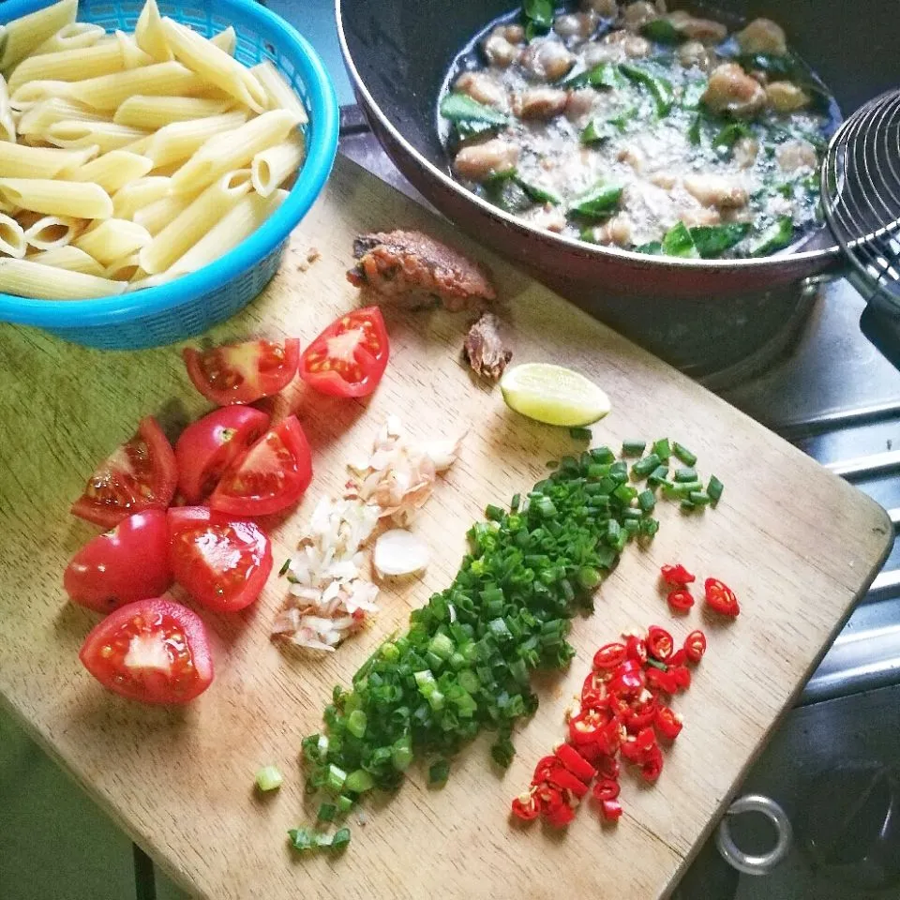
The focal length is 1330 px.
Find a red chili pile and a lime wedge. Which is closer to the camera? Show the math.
Red chili pile: pixel (615, 727), depth: about 43.5 cm
Lime wedge: pixel (553, 395), depth: about 48.1 cm
Compare the depths: 43.5 < 48.1
Closer: red chili pile
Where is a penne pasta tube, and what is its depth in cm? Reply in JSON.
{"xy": [136, 84], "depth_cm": 48.8}
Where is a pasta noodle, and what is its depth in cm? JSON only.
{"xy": [233, 149], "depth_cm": 47.5}
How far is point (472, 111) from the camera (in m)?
0.563
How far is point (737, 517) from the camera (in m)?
0.473
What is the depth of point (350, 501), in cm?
47.4
